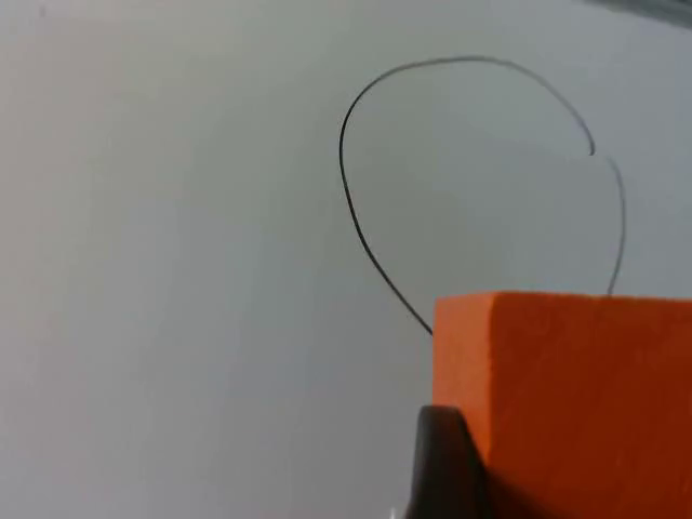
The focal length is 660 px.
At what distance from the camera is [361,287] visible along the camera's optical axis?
0.285 meters

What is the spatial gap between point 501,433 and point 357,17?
241 mm

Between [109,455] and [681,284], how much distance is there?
25.3 centimetres

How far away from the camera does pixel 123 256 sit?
292 millimetres

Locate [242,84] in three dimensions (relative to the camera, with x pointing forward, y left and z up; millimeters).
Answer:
(295, 46, 86)

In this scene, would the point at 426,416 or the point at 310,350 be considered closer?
the point at 426,416

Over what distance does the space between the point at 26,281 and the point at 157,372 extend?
0.071 meters

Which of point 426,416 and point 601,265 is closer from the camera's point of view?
point 426,416

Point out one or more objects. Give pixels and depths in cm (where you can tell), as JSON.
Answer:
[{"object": "cube", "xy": [573, 400], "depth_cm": 9.8}, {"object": "ring", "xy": [477, 174]}]

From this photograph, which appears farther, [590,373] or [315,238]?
[315,238]

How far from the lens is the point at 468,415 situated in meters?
0.110

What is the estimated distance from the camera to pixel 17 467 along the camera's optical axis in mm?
290

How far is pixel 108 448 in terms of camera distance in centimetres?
28.8

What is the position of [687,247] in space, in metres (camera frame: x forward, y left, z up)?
(0.278, -0.143, 0.013)

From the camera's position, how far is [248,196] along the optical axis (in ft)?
0.955

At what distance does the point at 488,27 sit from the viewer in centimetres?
29.1

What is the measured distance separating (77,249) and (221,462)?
11.3 centimetres

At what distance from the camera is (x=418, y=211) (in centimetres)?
28.5
